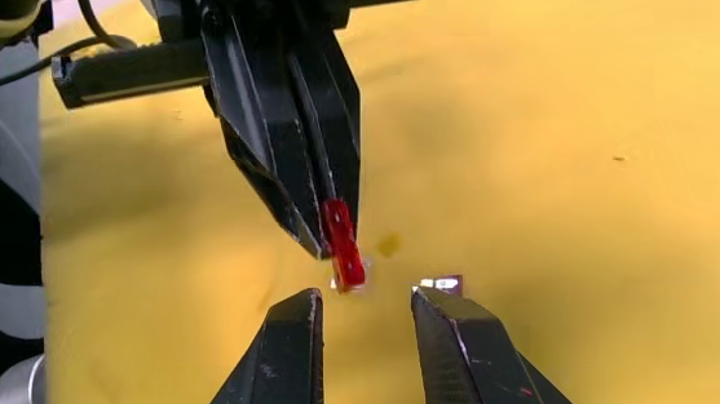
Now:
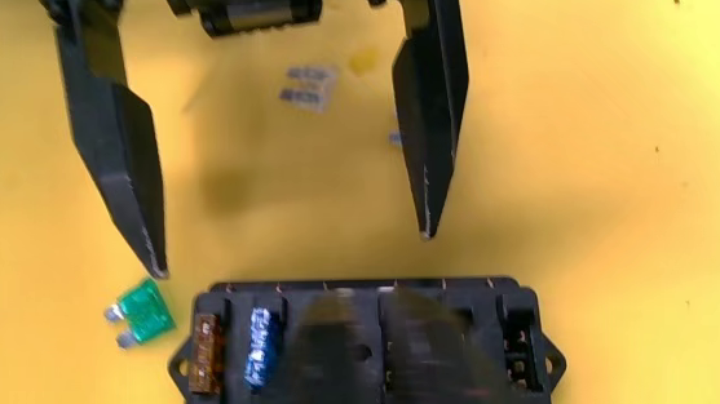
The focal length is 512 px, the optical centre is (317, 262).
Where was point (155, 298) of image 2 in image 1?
out of view
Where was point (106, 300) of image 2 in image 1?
out of view
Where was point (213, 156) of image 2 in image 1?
hidden
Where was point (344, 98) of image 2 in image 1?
[382, 276]
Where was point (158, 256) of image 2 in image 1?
out of view
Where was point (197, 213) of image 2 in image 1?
hidden
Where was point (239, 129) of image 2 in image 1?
hidden
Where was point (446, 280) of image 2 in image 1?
out of view
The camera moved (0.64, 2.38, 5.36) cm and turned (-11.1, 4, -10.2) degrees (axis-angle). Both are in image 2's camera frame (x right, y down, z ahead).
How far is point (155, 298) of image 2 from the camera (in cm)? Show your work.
In image 1: out of view, so can't triangulate
Depth by eye ~ 15.8 cm
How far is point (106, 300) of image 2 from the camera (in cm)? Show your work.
In image 1: out of view, so can't triangulate
Depth by eye ~ 16.3 cm
